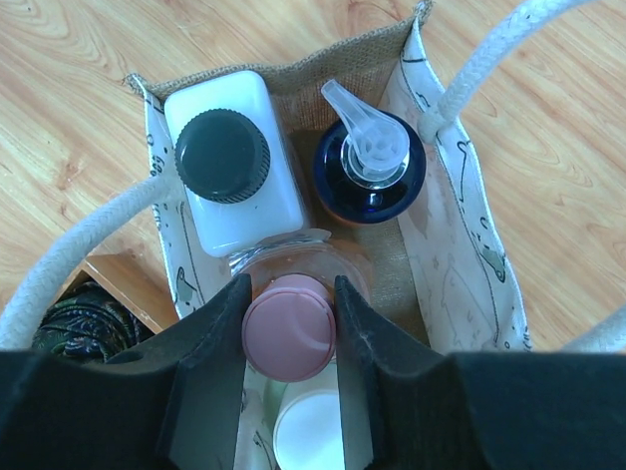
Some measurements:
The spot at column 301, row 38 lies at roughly 320 millimetres from the camera.
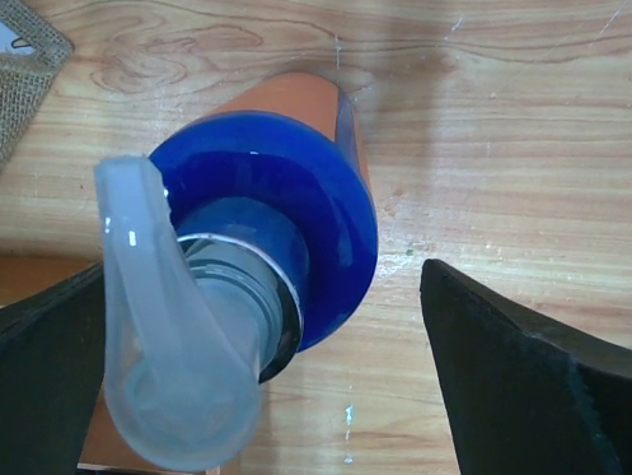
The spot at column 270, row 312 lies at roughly 80 millimetres from the camera.
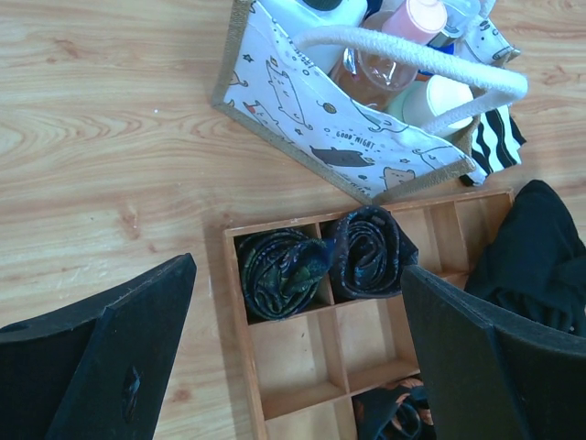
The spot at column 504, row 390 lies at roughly 74 millimetres from the camera.
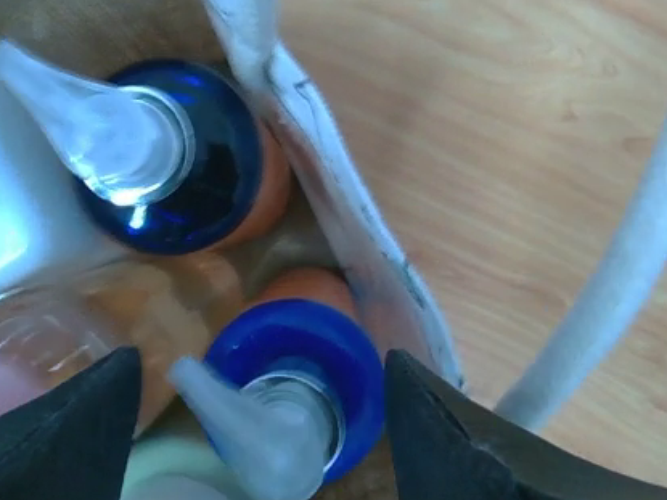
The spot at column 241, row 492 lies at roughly 187 millimetres from the camera.
